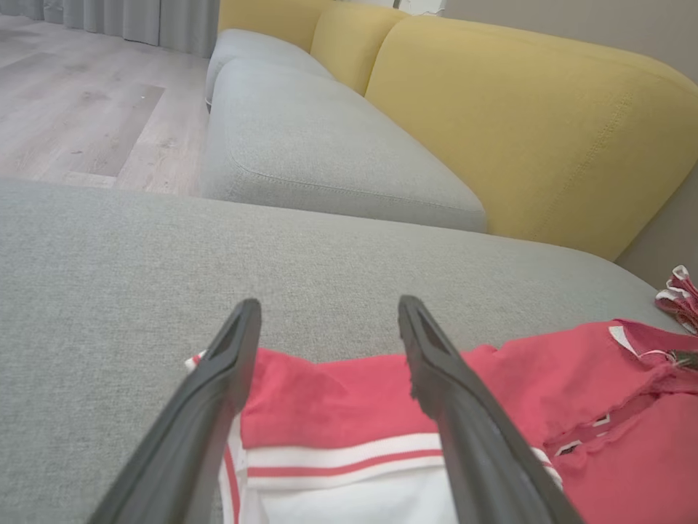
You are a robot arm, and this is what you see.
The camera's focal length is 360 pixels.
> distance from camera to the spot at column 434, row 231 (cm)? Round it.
48 cm
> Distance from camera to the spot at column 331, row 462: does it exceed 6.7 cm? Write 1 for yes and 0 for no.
1
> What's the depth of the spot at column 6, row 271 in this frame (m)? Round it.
0.21 m
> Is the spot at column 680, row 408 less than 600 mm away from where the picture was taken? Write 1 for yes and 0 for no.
1
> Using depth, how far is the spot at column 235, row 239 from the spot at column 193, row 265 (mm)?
56 mm
